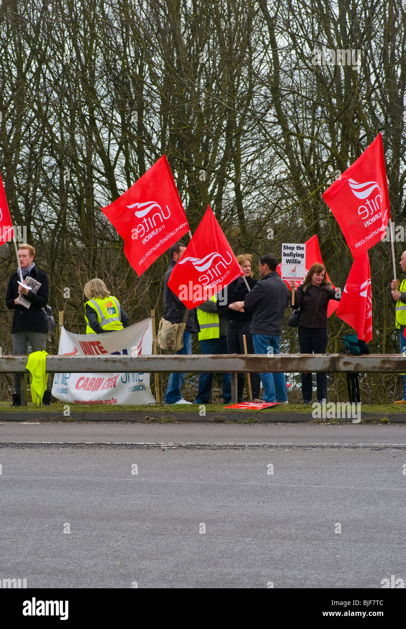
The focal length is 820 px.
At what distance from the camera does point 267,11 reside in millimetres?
18125

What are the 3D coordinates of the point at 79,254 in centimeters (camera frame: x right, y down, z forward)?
(-310, -152, 2070)

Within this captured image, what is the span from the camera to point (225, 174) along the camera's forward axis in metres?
19.1

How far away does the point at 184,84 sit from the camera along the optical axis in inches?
740

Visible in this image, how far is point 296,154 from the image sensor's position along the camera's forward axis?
18781 mm

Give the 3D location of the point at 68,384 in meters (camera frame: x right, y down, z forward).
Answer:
(-1.97, 1.03, 12.10)

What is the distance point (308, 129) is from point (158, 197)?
7.88 metres

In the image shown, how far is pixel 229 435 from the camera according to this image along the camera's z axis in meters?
8.98

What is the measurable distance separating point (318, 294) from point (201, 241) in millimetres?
1809

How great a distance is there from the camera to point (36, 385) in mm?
11359

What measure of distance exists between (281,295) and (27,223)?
11351 millimetres

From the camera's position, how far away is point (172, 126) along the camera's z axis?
65.6ft

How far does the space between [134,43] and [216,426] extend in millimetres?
12949

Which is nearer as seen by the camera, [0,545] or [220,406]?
[0,545]

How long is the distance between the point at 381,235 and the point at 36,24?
515 inches

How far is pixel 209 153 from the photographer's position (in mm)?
19656

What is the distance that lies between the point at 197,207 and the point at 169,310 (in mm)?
8108

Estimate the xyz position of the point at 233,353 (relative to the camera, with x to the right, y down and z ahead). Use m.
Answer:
(0.44, 0.57, 11.98)

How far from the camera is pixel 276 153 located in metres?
18.8

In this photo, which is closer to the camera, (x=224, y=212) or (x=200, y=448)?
(x=200, y=448)

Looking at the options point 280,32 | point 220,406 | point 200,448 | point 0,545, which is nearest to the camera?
point 0,545

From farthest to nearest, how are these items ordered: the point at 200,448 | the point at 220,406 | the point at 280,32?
the point at 280,32
the point at 220,406
the point at 200,448

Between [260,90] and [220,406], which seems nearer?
[220,406]
